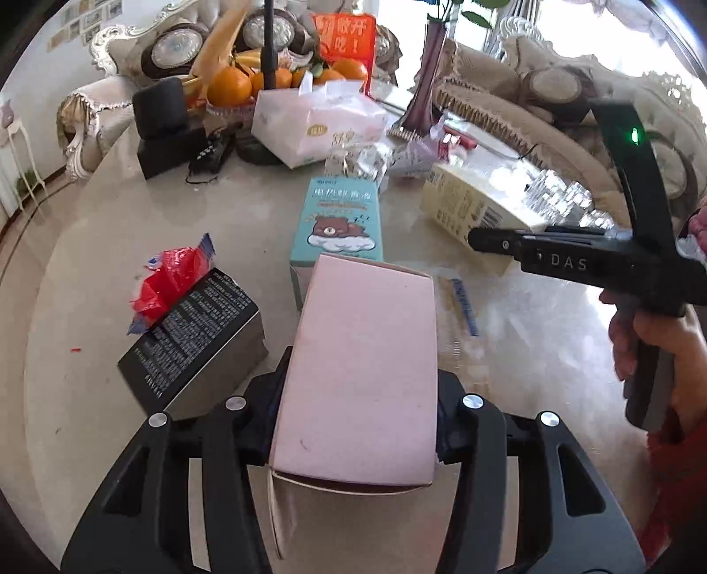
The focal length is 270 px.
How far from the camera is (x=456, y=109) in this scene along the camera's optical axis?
872mm

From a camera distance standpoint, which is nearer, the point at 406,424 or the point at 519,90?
the point at 406,424

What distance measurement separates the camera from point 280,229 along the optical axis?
21.0cm

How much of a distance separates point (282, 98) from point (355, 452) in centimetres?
27.5

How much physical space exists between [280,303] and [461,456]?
0.446ft

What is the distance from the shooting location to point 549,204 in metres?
0.222

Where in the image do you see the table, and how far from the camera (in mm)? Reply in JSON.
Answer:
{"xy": [530, 353], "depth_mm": 158}

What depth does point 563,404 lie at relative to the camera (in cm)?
13.4

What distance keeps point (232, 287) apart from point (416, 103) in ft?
1.234

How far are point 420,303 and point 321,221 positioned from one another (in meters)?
0.080

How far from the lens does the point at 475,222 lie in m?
0.183

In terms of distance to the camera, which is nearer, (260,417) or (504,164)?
(260,417)

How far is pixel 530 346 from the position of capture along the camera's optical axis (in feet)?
0.528

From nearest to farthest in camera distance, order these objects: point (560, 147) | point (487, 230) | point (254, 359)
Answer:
1. point (254, 359)
2. point (487, 230)
3. point (560, 147)

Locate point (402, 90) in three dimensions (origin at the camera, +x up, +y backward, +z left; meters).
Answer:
(0.545, -0.602, -0.136)

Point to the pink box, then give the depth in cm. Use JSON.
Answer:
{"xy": [363, 367], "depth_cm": 7.5}

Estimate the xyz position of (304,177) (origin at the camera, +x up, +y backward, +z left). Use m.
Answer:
(0.113, -0.261, 0.050)

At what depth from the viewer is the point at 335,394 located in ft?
0.225

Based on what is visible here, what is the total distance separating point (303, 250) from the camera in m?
0.132
